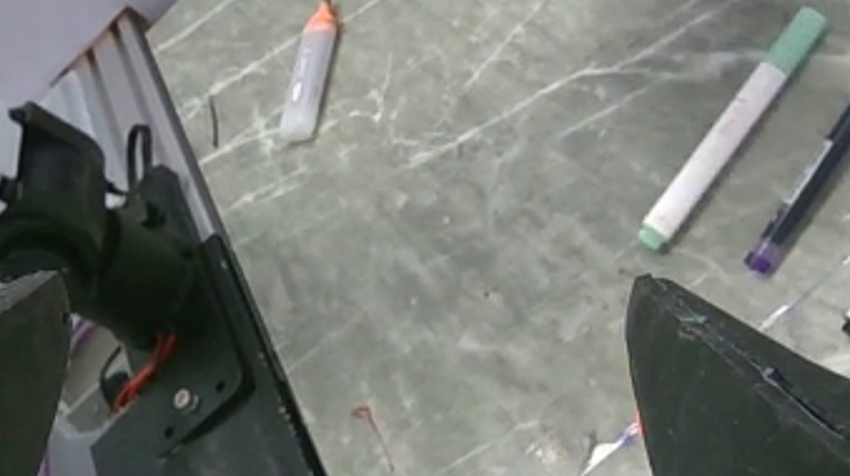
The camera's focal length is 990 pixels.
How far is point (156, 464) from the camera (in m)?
0.533
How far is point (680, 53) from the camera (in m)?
0.460
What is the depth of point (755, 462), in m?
0.097
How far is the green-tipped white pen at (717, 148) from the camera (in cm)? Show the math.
Real span: about 12.4 cm
Endpoints: (646, 244), (817, 13)
Apparent span = sqrt((817 - 646)^2 + (244 - 13)^2) = 287 px
Depth = focal length * real span / apparent span = 990 * 12.4 / 287 = 42.8 cm
